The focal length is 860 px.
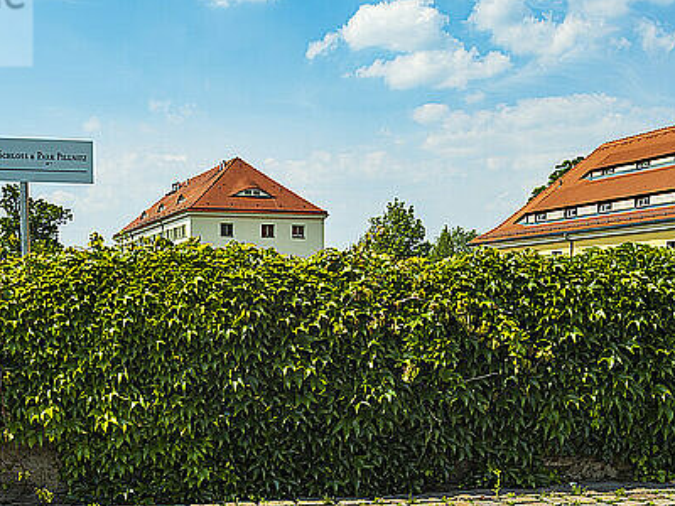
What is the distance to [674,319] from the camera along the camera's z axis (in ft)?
23.5

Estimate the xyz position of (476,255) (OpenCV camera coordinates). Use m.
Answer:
(1.14, 0.02, 7.19)

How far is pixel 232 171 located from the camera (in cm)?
7559

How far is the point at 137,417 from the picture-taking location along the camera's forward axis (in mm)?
6193

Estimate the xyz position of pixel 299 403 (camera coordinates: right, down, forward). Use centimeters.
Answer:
(-29, 115, 652)

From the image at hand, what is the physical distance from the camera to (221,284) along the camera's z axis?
648 cm

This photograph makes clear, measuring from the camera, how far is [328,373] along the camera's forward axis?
660 centimetres

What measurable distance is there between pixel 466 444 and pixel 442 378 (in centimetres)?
59

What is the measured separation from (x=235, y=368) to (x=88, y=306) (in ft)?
3.87

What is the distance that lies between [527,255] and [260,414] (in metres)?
2.57

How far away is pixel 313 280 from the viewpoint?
6.71m

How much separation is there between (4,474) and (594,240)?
53.5 metres

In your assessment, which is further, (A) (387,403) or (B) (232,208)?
(B) (232,208)

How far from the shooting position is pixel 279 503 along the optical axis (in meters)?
6.43

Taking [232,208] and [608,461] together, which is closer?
[608,461]

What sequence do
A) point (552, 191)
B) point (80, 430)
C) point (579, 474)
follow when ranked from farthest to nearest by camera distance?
point (552, 191) > point (579, 474) > point (80, 430)

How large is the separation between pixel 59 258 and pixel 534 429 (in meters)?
4.01

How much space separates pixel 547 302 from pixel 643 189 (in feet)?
171

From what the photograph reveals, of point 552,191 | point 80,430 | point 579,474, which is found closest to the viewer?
point 80,430

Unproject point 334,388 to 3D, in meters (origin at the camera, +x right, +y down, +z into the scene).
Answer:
(-0.02, 1.04, 6.61)

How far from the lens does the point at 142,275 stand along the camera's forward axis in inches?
255

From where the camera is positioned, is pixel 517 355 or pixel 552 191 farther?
pixel 552 191

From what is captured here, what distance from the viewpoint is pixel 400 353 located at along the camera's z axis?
22.0 ft
